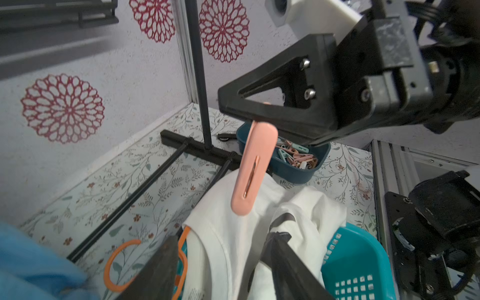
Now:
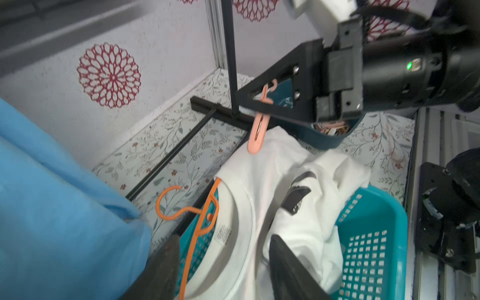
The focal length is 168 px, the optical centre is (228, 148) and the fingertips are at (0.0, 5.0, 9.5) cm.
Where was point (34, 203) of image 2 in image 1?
out of view
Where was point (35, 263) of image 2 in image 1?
out of view
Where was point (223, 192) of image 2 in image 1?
[193, 244]
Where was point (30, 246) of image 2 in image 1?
out of view
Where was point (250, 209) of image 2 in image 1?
[226, 265]
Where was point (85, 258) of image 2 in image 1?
out of view
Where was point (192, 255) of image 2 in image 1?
out of view
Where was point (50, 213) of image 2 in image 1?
out of view
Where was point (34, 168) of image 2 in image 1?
out of view
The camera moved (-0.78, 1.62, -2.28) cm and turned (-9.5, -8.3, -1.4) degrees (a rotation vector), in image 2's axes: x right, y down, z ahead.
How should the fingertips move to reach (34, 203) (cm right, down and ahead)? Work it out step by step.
Same point in image 1: out of view, so can't triangulate
Depth ≈ 20.1 cm
Right of the camera ≈ -23.4 cm
Down from the camera ≈ 6.2 cm
From the fingertips = (right, down, depth) − fingertips = (-23.4, 6.2, 20.1) − (0.0, 5.0, 9.5) = (-23.4, 1.2, 10.6) cm
Between the fingers? no
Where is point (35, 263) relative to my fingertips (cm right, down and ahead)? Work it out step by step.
Same point in image 1: out of view, so can't triangulate
Depth ≈ 18.8 cm
Right of the camera ≈ -21.7 cm
Down from the camera ≈ 12.2 cm
From the fingertips = (right, down, depth) − fingertips = (-21.7, 12.2, 18.8) − (0.0, 5.0, 9.5) = (-21.7, 7.2, 9.3) cm
Between the fingers? no
